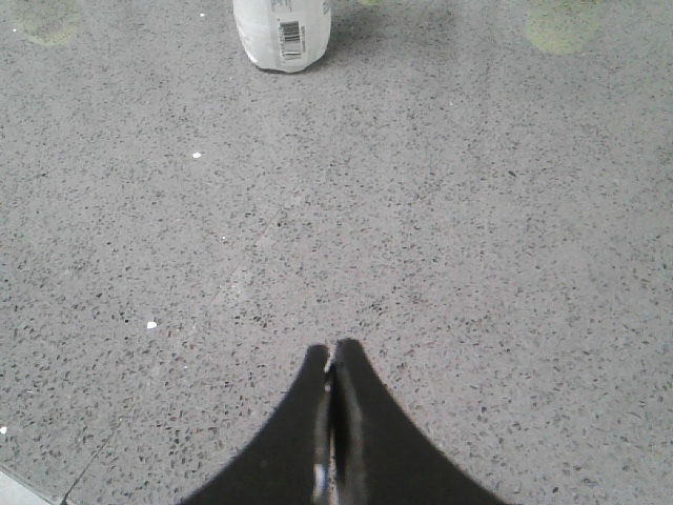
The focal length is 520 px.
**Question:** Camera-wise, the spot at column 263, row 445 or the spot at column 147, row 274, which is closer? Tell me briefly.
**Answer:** The spot at column 263, row 445, I think.

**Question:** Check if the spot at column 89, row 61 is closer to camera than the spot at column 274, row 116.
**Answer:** No

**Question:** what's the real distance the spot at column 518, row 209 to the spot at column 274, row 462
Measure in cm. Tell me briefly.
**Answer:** roughly 27.9 centimeters

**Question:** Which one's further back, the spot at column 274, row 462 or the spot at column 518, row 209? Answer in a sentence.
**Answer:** The spot at column 518, row 209 is the more distant one.

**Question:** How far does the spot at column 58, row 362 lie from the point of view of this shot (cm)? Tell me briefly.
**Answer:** Roughly 26.6 centimeters from the viewpoint.

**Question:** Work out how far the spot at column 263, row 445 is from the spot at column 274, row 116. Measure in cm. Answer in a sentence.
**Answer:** I'd say 33.7 centimeters.

